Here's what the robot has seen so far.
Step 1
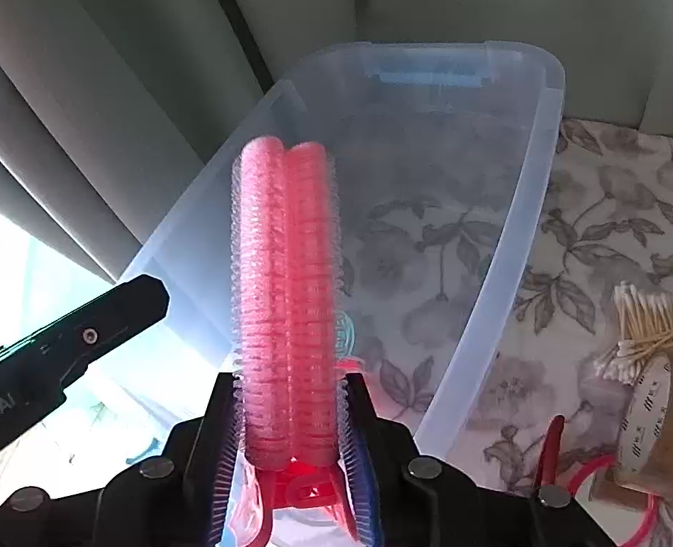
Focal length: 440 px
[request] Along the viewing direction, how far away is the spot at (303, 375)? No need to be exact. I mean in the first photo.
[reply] 11 cm
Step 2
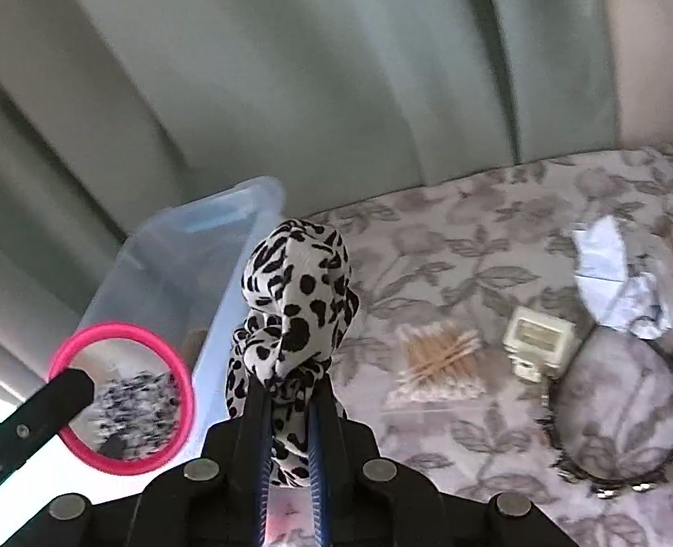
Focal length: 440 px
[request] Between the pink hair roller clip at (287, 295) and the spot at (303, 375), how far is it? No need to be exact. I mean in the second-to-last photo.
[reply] 2 cm
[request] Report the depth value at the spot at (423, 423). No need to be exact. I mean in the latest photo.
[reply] 34 cm
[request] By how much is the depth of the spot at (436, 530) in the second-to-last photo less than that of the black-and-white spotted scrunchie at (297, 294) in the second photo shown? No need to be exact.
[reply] 4 cm
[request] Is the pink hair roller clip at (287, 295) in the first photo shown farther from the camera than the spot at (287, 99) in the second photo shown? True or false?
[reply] false
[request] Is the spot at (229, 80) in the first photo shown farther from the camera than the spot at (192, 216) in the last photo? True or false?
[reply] false
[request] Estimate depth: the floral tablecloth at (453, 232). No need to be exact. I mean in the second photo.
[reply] 46 cm
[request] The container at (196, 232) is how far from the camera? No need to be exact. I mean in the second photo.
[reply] 44 cm
